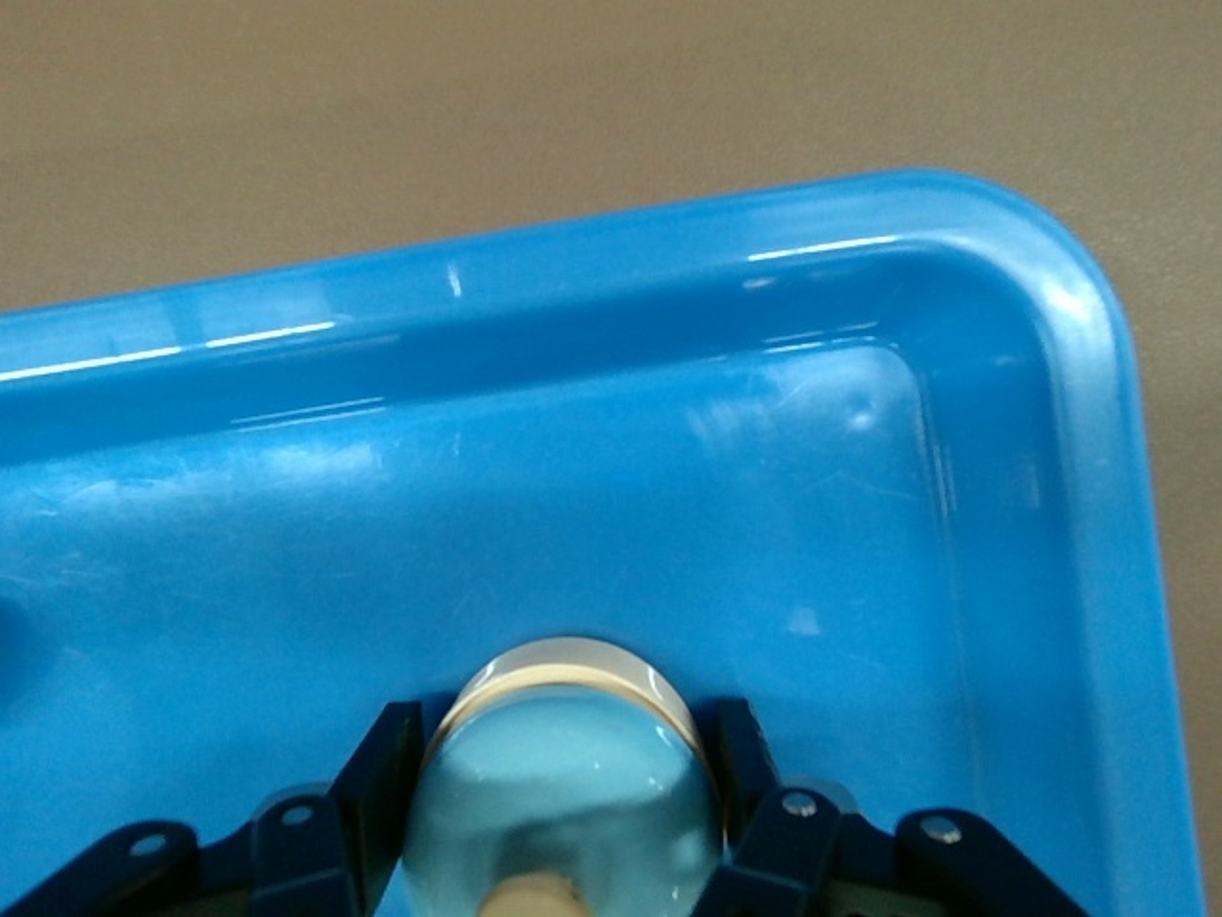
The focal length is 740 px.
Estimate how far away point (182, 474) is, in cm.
15.8
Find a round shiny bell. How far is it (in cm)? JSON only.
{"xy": [558, 786], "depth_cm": 12.3}
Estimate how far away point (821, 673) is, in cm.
15.3
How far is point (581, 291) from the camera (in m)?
0.123
